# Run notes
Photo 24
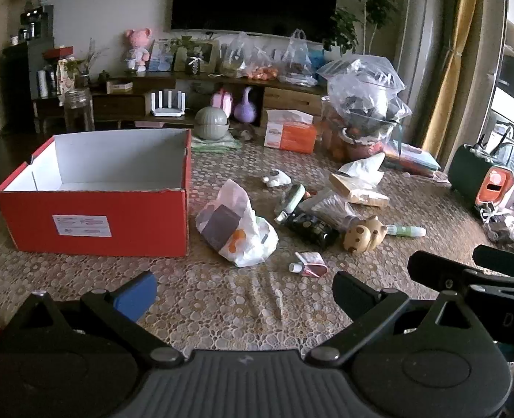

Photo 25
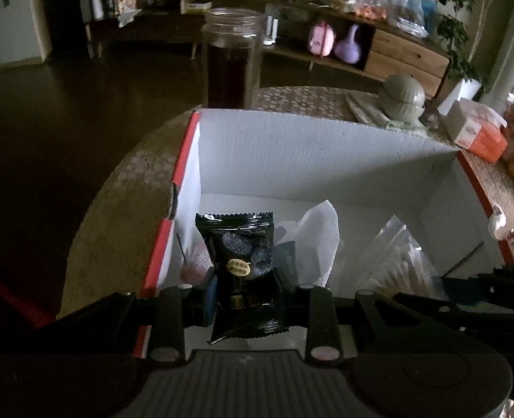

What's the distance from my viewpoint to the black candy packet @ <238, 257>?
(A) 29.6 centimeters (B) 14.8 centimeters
B
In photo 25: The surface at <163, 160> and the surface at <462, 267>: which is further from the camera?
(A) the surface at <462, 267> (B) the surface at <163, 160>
B
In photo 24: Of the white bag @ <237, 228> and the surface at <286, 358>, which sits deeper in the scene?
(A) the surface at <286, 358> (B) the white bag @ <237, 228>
B
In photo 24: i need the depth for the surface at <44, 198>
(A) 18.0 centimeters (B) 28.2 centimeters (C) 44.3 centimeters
B
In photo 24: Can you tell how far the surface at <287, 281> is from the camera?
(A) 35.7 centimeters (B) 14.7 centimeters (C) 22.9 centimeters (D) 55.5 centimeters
A
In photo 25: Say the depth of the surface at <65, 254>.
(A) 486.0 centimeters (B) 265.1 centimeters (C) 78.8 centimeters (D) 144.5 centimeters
C
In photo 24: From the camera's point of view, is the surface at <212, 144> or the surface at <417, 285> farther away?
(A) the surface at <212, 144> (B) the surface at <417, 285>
A
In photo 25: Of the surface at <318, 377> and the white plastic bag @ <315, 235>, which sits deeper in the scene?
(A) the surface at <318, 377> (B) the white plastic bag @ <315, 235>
B
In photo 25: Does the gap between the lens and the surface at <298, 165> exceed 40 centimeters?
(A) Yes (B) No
B
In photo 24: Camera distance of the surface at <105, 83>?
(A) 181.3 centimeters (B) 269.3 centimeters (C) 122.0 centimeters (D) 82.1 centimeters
A
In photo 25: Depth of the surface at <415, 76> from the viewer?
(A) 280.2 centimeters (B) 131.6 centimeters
B
